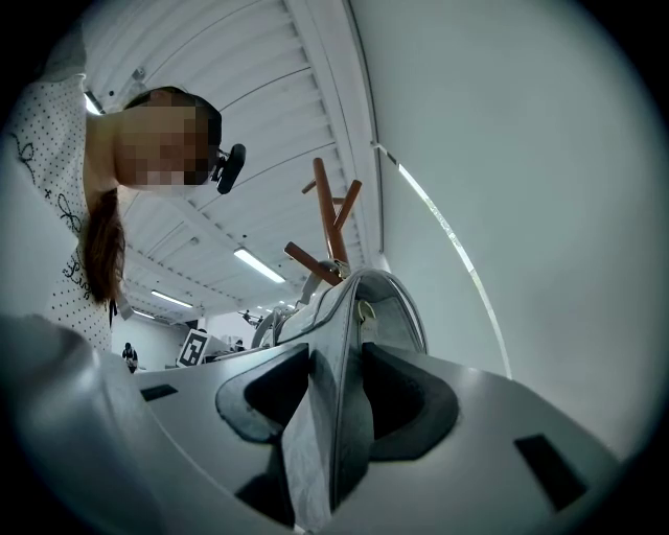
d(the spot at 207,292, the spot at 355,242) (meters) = 3.76
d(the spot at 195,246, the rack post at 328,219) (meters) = 2.80
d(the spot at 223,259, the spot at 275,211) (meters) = 1.47
